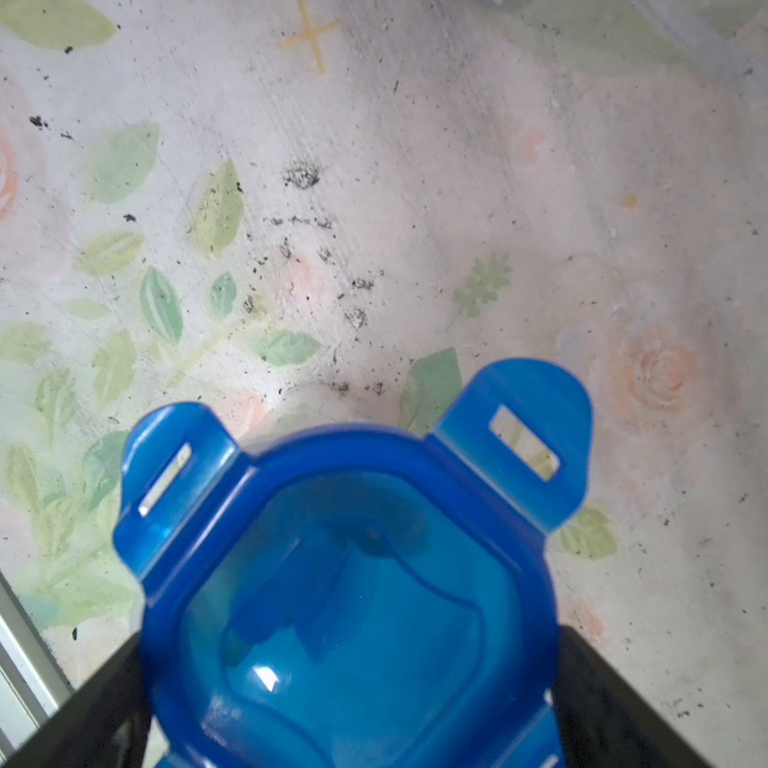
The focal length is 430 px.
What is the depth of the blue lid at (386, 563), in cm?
8.4
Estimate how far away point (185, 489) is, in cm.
8.4
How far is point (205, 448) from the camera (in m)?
0.085
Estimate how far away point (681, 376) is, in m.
0.238
